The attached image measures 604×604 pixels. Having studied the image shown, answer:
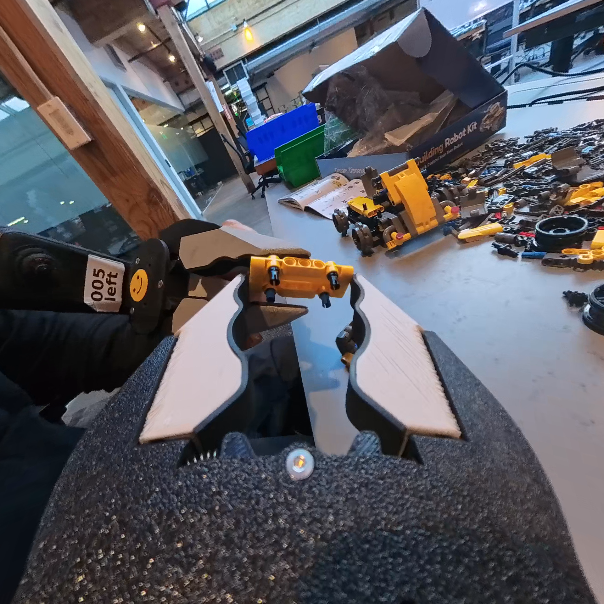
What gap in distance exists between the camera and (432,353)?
8.4 cm

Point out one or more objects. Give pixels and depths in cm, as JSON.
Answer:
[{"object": "dark cardboard box", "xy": [405, 94], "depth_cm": 50.0}, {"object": "yellow block", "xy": [299, 277], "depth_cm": 13.6}, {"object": "open booklet", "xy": [320, 194], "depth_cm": 56.5}, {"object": "grey bench", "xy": [457, 327], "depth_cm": 19.3}]

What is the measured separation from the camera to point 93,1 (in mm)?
3598

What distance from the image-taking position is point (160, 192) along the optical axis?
94.1cm

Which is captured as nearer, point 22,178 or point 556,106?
point 556,106

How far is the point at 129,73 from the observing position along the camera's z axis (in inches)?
188.86

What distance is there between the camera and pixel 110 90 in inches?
159.33

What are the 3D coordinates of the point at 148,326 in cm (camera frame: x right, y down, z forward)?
(-11.2, 1.8, 18.6)

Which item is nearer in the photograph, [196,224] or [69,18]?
[196,224]

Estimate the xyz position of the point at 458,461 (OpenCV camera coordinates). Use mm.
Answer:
(35, 35, 56)

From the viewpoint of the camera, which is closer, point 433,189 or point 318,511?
point 318,511

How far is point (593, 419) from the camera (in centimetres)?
12.5

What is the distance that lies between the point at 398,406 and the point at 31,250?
20.5 centimetres

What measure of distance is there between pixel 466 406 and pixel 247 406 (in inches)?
2.35

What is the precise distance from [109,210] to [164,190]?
3.749 metres

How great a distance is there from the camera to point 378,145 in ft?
1.499

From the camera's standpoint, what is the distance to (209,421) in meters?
0.063

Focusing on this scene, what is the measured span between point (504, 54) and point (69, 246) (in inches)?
212.20
